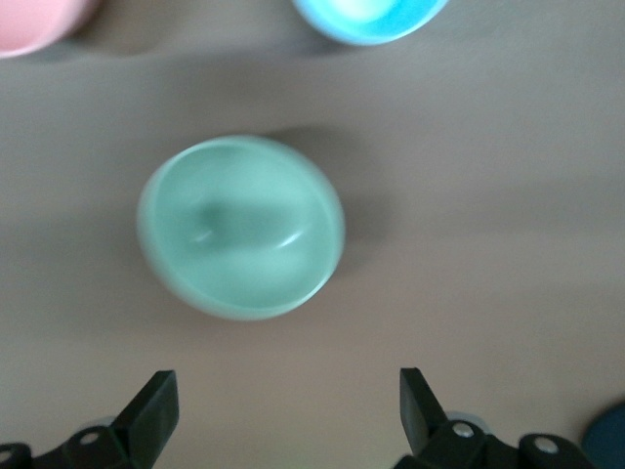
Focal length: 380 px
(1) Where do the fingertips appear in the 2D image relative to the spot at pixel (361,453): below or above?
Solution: above
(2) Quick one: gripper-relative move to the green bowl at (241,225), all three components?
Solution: 4.7 cm to the left; 5.1 cm up; 15.0 cm forward
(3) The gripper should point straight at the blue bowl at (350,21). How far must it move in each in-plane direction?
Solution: 3.3 cm to the right; 18.2 cm up
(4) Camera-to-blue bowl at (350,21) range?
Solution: approximately 23.0 cm
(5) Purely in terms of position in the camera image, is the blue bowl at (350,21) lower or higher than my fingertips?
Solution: higher
